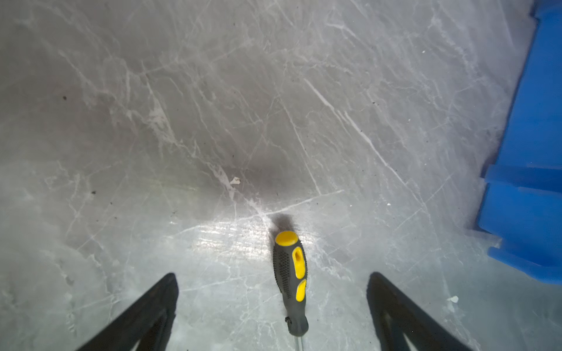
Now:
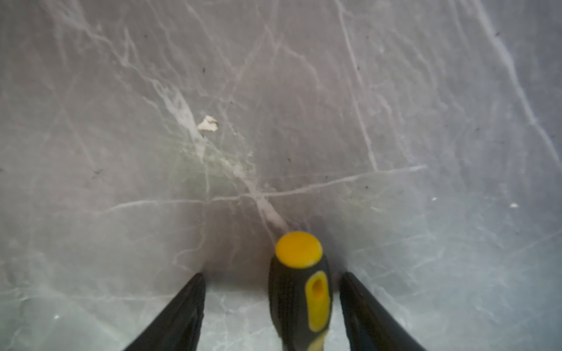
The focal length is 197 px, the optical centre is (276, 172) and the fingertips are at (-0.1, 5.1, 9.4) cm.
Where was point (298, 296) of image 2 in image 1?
[289, 260]
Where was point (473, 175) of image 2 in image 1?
[366, 191]
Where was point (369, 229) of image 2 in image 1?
[322, 226]
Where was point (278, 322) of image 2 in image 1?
[279, 278]
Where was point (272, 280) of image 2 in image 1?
[274, 256]
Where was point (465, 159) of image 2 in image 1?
[361, 185]
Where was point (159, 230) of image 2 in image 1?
[207, 241]
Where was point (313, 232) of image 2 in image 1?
[293, 230]
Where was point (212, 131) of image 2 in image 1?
[237, 184]
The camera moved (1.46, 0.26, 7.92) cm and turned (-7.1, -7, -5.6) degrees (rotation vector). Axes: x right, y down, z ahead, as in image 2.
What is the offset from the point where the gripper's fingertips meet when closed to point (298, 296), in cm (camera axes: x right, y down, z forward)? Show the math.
Same point in image 1: (289, 260)
Lens distortion: small
With the camera's turn undone = (289, 260) rotated by (7.1, 7, 5.6) degrees = (305, 235)
Parallax in y = 235 - 296 = -61 px
Pixels from centre = 235 - 172 = 63 px
Depth = (focal length * move down - pixels from centre * move ahead) / parallax = (197 * 0.26 - 63 * 7.92) / (-61) = (51.22 - 498.96) / (-61) = -447.74 / (-61) = 7.3 cm
Right of the camera: about 0.8 cm
Down from the camera: about 4.3 cm
Offset = (right, down, depth) - fingertips = (0.8, 4.3, 7.3) - (-0.1, 5.1, 9.4) = (0.9, -0.8, -2.1) cm
Between the fingers? maybe
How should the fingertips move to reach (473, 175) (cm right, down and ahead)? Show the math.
Same point in image 1: (366, 191)
Lens distortion: small
With the camera's turn undone = (366, 191) rotated by (7.1, 7, 5.6) degrees = (395, 177)
Parallax in x = 395 - 473 = -78 px
Pixels from centre = 395 - 276 = 119 px
Depth = (focal length * move right - pixels from centre * move ahead) / parallax = (197 * 1.46 - 119 * 7.92) / (-78) = (287.62 - 942.48) / (-78) = -654.86 / (-78) = 8.4 cm
Right of the camera = (x - centre x) * depth / focal length = (473 - 276) * 8.4 / 197 = 8.4 cm
Down from the camera = (y - centre y) * depth / focal length = (175 - 172) * 8.4 / 197 = 0.1 cm
Offset = (right, down, depth) - fingertips = (8.4, 0.1, 8.4) - (-0.1, 5.1, 9.4) = (8.5, -5.0, -1.0) cm
Between the fingers? no
